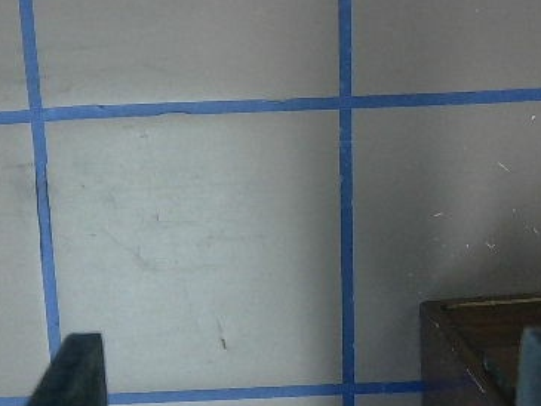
Prompt: I want to know how far the surface at [36, 55] is from the camera.
Response: around 52.2 cm

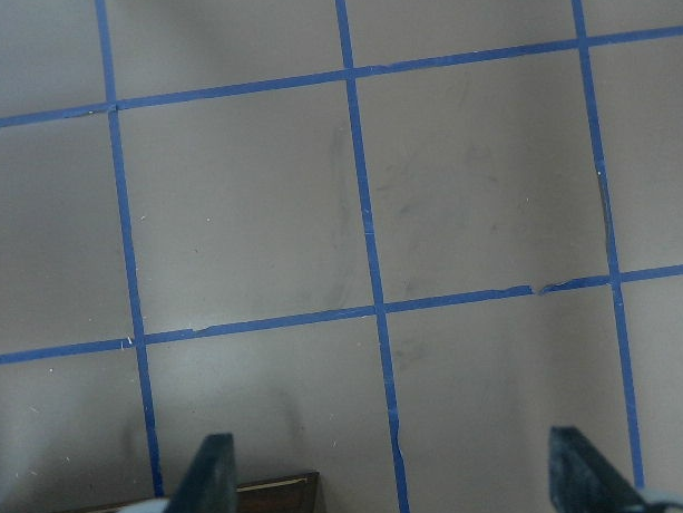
Prompt: I want to know how far the drawer at [271, 492] is from the camera.
Response: around 50.0 cm

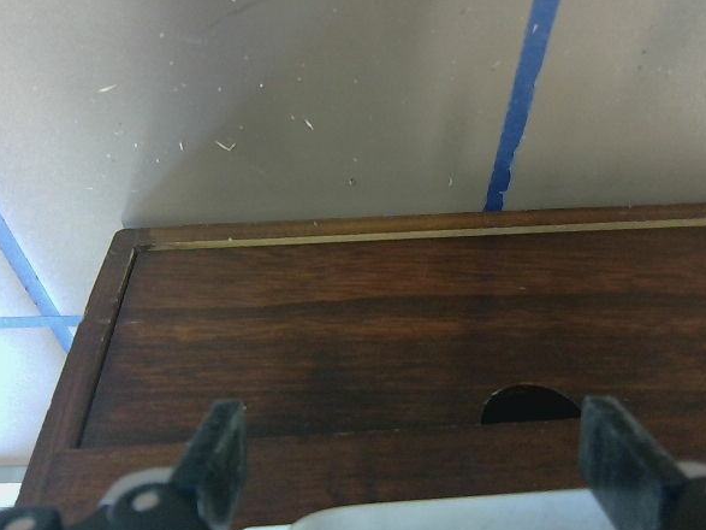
Prompt: I want to know how far the half-round notch at [531, 404] is from the camera.
Response: around 20.4 cm

